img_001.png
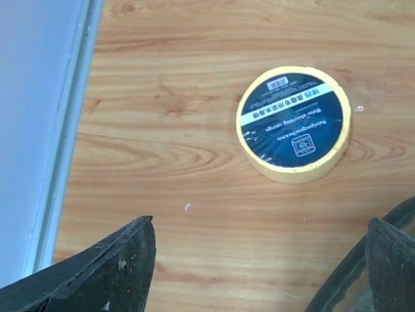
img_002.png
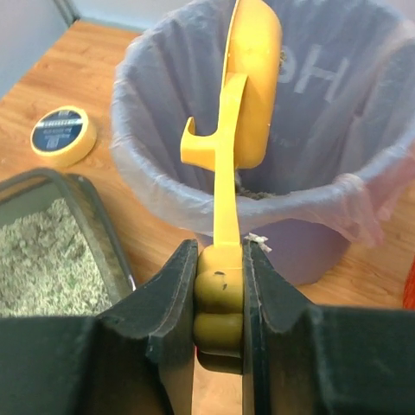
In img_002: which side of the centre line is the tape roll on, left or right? left
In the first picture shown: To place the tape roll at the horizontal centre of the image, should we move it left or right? left
